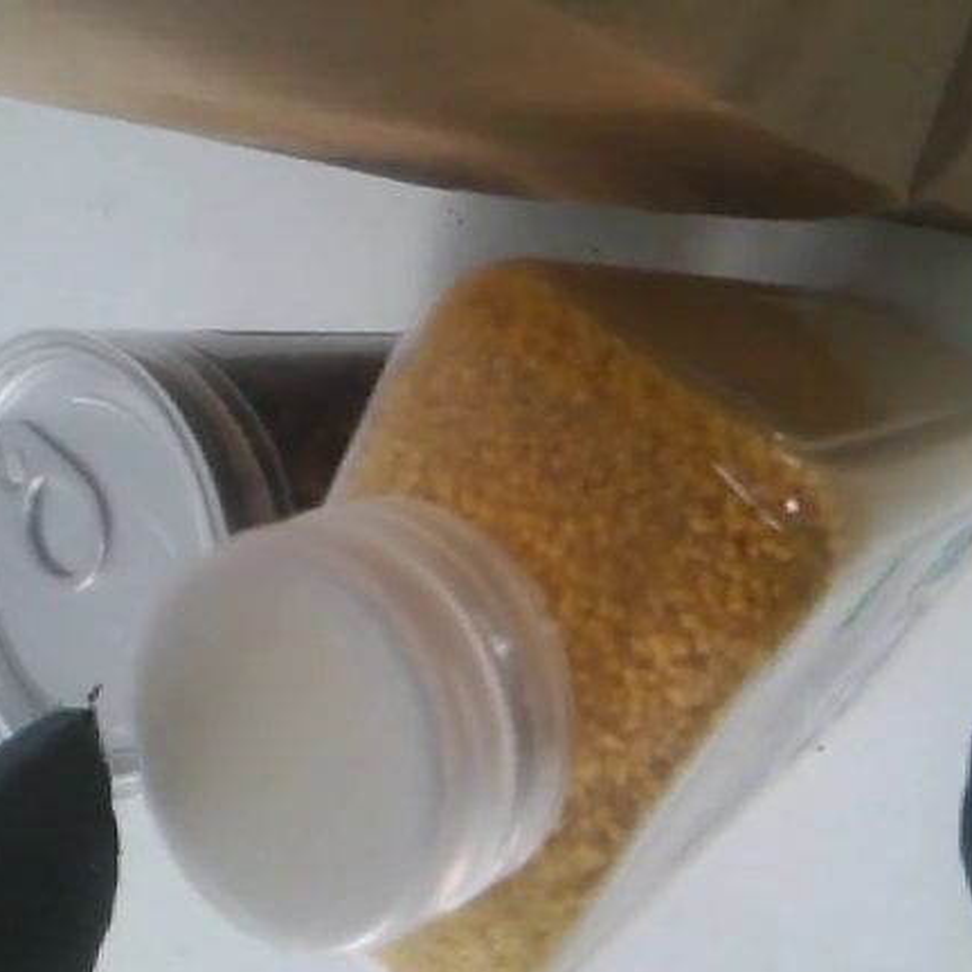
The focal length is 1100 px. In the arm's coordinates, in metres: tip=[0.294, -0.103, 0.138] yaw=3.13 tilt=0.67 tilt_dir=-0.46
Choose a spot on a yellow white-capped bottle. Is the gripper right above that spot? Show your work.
Yellow white-capped bottle: at (595, 563)
Spot straight below the gripper: (538, 785)
Offset right in the image ≈ 0.011 m
Offset up in the image ≈ 0.026 m
Image right, in the arm's axes = (cos(yaw), sin(yaw)) = (cos(3.13), sin(3.13)) = (-1.000, 0.012)
Image up, in the arm's axes = (-sin(yaw), cos(yaw)) = (-0.012, -1.000)
Move = offset right × image right + offset up × image up = 0.011 × (-1.000, 0.012) + 0.026 × (-0.012, -1.000) = (-0.011, -0.026) m
Goal = tip + move = (0.294, -0.103) + (-0.011, -0.026) = (0.283, -0.129) m
Distance to move = √((-0.011)² + (-0.026)²) = 0.028 m
Lined up (within 0.02 m)? 0.028 ≥ 0.02, so no
